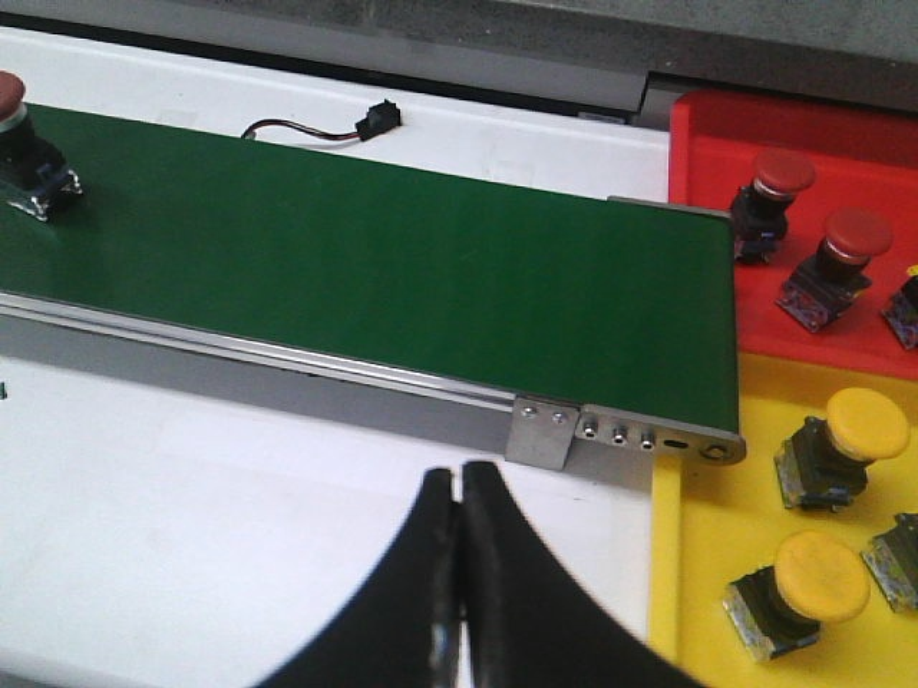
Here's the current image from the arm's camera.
<question>To push the yellow button near 868,429 off the nearer of the photo's left and right edges, which side of it do I poke, right or left?
1: left 2: right</question>
<answer>1: left</answer>
<question>If I poke the red button near 785,171 on its right side, will it slide toward the centre of the photo?
1: no 2: yes</question>
<answer>2: yes</answer>
<question>Measuring in pixels up from the bottom edge of the photo, is the red button near 785,171 at a greater height than the yellow button near 868,429?
1: yes 2: no</question>
<answer>1: yes</answer>
